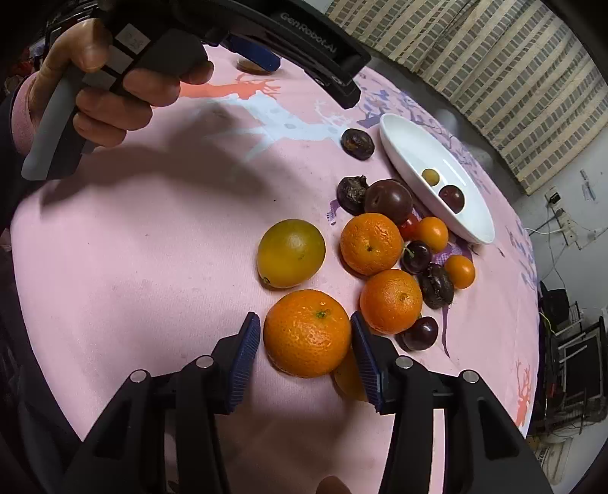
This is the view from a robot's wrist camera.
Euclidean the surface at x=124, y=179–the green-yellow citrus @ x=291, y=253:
5 inches.
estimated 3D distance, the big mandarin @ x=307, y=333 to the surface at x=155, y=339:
3 inches.
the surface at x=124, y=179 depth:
5 inches.
